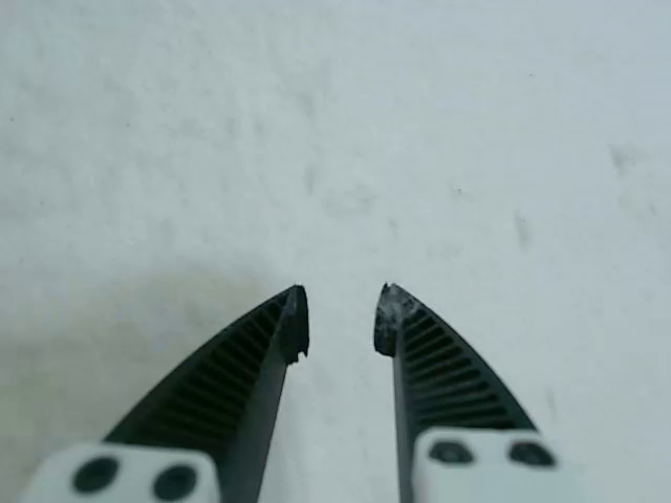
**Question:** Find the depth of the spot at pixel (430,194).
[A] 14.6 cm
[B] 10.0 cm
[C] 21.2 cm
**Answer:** [C]

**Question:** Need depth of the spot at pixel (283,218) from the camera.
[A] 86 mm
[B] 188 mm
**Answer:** [B]

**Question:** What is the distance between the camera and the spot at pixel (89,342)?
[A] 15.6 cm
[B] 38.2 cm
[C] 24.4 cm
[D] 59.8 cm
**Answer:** [A]

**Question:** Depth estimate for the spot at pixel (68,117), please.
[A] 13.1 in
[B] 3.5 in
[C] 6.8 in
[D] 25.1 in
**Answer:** [C]

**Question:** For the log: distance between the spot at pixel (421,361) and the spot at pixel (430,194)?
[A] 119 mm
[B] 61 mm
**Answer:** [A]

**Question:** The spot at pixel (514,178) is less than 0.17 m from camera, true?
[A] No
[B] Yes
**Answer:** [A]

